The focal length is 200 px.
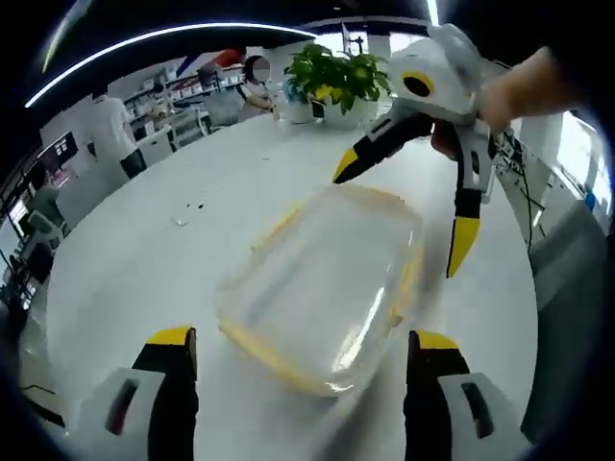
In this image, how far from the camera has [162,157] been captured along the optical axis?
2.122m

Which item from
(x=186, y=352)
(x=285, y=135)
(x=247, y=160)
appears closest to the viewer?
(x=186, y=352)

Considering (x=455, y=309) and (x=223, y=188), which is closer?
(x=455, y=309)

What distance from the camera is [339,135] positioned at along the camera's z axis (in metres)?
0.578

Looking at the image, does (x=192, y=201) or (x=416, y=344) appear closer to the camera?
(x=416, y=344)

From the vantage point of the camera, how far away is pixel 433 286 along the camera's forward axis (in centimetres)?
19.1

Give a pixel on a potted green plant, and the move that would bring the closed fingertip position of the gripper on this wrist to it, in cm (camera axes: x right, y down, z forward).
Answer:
(336, 82), offset (10.2, -53.1, 36.4)

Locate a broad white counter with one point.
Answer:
[135, 259]

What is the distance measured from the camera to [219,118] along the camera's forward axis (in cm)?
173.2

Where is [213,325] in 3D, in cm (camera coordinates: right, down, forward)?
(-9.3, 8.9, 18.0)

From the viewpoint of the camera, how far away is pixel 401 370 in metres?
0.134

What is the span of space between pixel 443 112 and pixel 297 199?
249 millimetres

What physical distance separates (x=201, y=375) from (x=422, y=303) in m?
0.231

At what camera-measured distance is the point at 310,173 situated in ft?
1.282

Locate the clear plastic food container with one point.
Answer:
(322, 288)

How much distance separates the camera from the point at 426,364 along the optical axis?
6.0 cm

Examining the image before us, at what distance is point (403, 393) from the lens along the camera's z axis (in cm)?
11.8

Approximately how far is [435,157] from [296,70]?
52.5 cm

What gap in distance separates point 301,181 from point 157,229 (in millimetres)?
292

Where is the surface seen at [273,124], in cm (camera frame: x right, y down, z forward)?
(-13.8, -50.0, 79.4)
